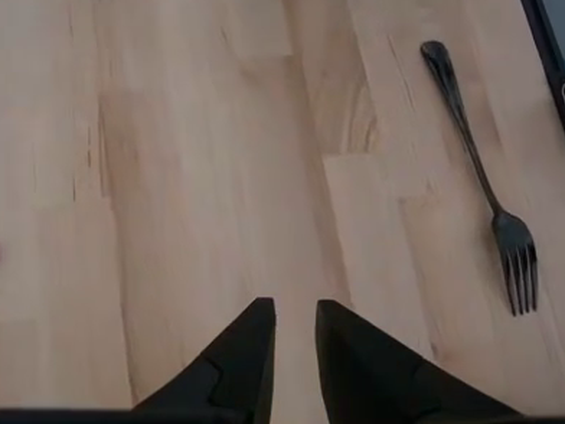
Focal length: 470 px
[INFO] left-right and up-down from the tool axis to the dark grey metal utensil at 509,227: 6.2 inches right, 1.6 inches down
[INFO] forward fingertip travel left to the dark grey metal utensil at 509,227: 8.0 inches
